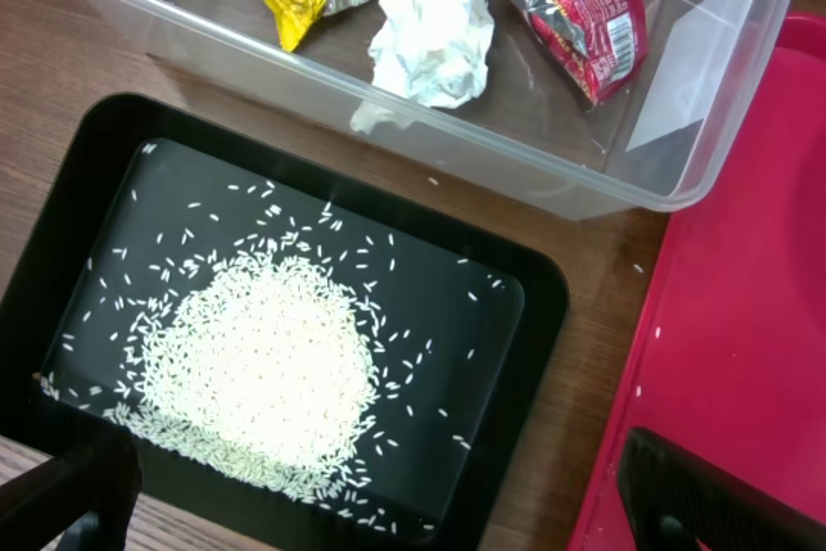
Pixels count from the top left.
lateral move to align with the red wrapper near (591, 31) ... 0.11 m right
the black tray near (435, 479) lateral position vs fingertips ... 0.03 m right
fingertips to the yellow wrapper near (292, 25) along approach axis ... 0.25 m
the red wrapper near (591, 31) distance from viewpoint ... 0.25 m
side shift to align with the yellow wrapper near (292, 25) ... 0.05 m left
the red tray near (747, 380) observed depth ... 0.29 m
Image-frame vertical shift to point the jaws at the red wrapper near (591, 31) ... up
forward distance from the gripper tips along the tool axis to the black tray near (435, 479) ... 0.13 m
